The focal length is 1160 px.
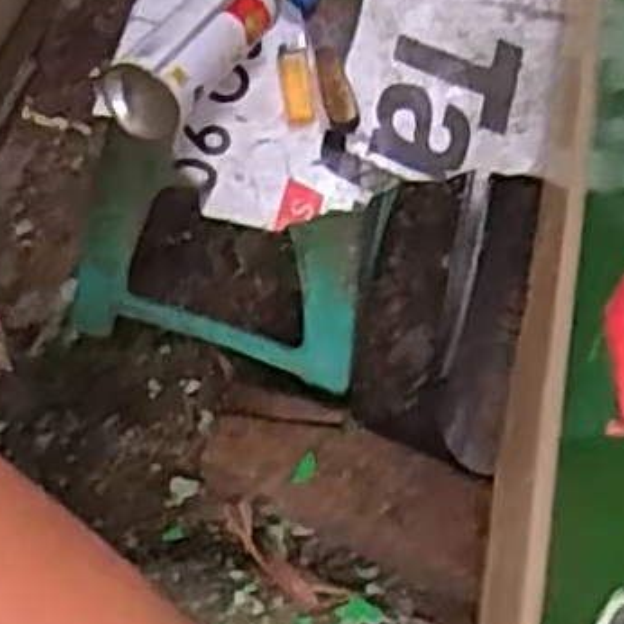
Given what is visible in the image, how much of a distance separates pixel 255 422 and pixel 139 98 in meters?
0.511

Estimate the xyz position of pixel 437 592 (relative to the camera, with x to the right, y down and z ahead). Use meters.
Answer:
(0.132, 0.294, 1.268)

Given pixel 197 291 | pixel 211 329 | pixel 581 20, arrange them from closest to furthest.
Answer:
pixel 581 20 → pixel 211 329 → pixel 197 291

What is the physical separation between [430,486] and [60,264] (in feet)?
1.670

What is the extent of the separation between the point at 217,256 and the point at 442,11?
20.54 inches

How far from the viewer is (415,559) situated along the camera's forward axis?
1262 mm

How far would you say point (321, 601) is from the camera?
4.155 ft

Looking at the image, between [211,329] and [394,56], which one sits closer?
[394,56]

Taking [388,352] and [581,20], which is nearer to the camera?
[581,20]

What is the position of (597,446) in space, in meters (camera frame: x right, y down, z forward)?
(0.275, 0.128, 1.143)

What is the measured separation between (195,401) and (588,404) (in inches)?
17.64

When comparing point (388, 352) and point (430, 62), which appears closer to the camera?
point (430, 62)

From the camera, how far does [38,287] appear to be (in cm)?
140.1

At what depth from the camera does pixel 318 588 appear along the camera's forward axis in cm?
127.9

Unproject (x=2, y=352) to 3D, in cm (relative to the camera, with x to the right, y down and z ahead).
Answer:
(-35.5, 4.5, 134.2)

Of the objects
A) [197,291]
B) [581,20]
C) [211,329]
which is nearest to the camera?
[581,20]

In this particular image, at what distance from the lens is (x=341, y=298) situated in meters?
1.082

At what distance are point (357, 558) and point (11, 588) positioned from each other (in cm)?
89.6

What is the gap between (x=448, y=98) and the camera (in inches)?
37.17

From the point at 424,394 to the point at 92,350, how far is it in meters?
0.385

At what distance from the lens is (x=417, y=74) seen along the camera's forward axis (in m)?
0.952

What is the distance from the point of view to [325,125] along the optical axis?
918 millimetres

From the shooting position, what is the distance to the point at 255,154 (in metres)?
0.930
